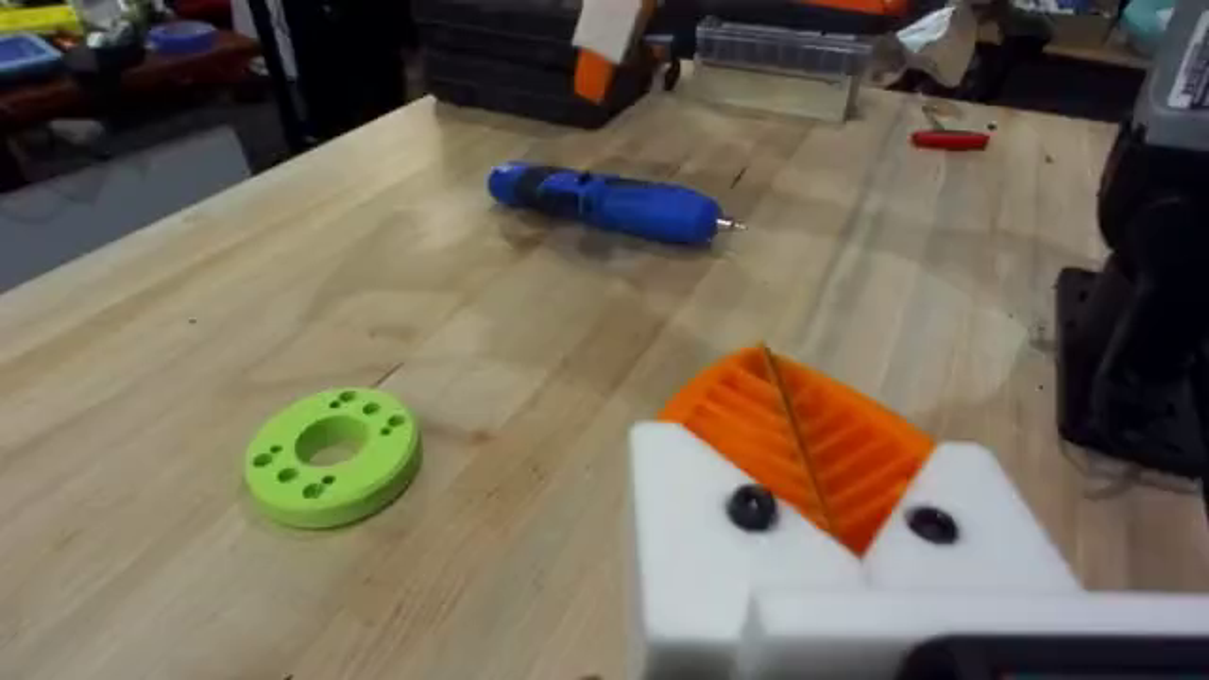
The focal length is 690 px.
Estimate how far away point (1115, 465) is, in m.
0.384
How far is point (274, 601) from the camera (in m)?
0.317
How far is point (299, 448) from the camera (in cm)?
37.3
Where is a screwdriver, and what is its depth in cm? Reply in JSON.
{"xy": [652, 210], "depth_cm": 54.9}
